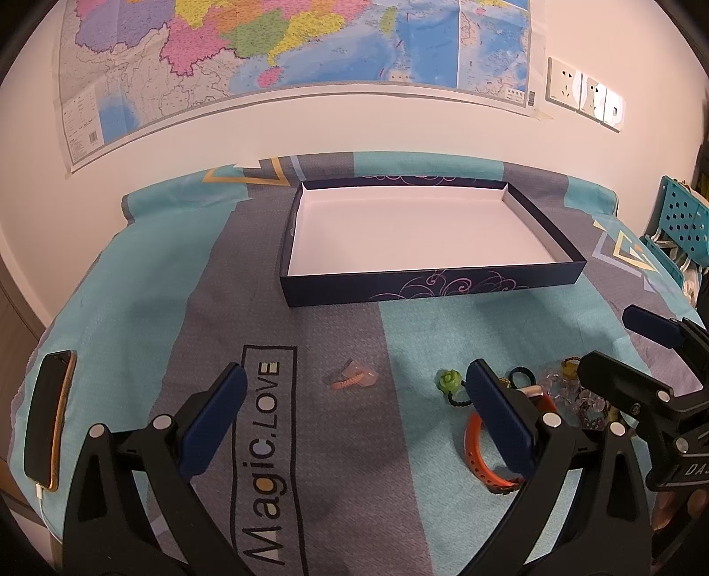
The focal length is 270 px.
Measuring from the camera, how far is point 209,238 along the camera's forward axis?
0.952 feet

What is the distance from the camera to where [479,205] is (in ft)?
1.102

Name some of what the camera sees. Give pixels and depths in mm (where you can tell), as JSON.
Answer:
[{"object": "teal perforated basket", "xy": [683, 221]}, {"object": "empty navy box", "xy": [523, 276], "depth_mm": 211}, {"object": "phone", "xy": [48, 425]}, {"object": "pink clip", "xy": [352, 378], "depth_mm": 166}, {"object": "green flower hair tie", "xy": [448, 380]}]

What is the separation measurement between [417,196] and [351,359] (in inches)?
9.83

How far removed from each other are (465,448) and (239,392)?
0.124 m

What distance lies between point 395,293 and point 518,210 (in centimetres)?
25.0

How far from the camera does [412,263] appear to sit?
24.9 centimetres

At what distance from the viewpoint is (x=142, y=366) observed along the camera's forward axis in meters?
0.162

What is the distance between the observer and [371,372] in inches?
6.53

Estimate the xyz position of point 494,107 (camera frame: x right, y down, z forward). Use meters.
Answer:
(0.225, -0.290, 0.329)

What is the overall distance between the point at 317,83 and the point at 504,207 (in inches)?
12.61

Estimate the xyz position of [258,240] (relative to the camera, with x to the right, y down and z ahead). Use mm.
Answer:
(-106, -50, 282)

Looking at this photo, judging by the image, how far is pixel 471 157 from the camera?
38.5 cm

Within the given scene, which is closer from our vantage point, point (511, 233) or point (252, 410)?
point (252, 410)

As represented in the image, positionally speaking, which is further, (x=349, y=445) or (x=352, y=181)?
(x=352, y=181)

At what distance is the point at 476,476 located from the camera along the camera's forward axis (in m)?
0.115

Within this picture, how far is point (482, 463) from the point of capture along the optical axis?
115mm

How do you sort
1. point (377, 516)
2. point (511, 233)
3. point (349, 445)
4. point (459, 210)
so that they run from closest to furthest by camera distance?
point (377, 516)
point (349, 445)
point (511, 233)
point (459, 210)
